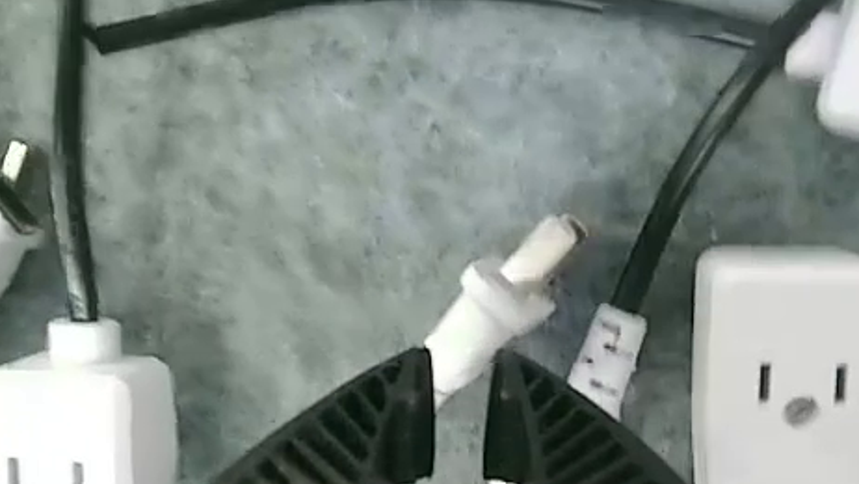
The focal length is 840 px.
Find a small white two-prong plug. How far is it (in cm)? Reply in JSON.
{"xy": [493, 302], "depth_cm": 15.2}
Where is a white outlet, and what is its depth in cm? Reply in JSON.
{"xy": [800, 393], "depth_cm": 14.5}
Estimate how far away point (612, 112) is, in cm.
16.8
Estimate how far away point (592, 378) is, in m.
0.165
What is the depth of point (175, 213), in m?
0.181
